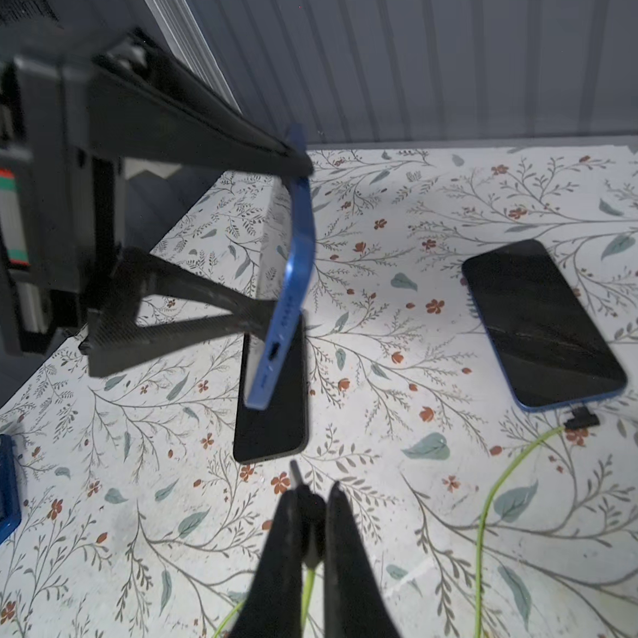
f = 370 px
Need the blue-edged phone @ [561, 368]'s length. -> 14.7 cm
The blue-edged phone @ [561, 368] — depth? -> 26.3 cm
